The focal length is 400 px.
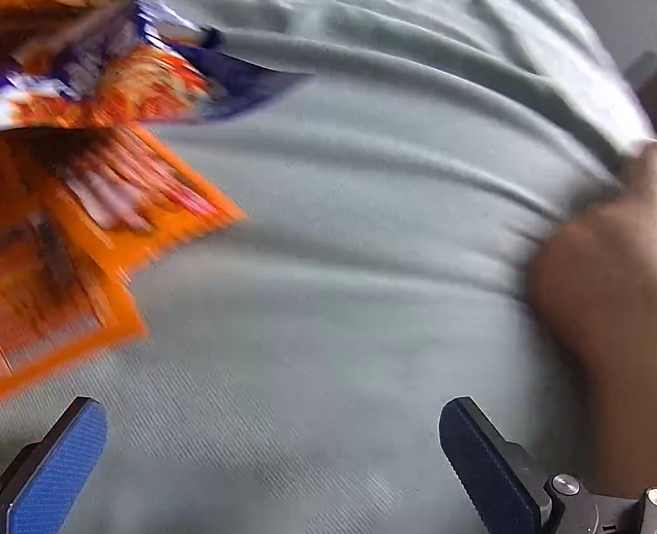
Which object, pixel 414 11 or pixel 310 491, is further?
pixel 414 11

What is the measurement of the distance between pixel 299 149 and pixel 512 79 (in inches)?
6.16

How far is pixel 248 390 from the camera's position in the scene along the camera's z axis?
122 millimetres

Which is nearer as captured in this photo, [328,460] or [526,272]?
[328,460]

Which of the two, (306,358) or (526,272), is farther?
(526,272)

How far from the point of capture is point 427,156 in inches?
7.12

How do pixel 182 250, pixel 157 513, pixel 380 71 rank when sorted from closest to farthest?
1. pixel 157 513
2. pixel 182 250
3. pixel 380 71

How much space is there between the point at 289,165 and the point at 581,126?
0.21 m

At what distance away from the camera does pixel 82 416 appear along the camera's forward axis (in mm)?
81

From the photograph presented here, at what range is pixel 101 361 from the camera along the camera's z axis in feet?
0.38

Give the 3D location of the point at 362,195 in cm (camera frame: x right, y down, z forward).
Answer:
(1.4, -2.9, 16.5)

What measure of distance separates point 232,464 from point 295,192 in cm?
10.4

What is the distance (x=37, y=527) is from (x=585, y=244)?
0.751 ft

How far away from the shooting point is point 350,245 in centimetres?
15.3

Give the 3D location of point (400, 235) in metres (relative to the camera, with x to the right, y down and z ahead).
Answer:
(0.029, -0.012, 0.158)

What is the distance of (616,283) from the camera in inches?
6.00

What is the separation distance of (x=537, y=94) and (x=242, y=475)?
0.27m

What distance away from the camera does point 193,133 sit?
161mm

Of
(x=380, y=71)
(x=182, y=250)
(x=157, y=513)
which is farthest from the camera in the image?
(x=380, y=71)

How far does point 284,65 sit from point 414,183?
92mm

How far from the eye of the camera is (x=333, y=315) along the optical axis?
138 mm

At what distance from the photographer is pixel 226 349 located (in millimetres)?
128

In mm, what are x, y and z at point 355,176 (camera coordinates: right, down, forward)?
(12, -38, 170)
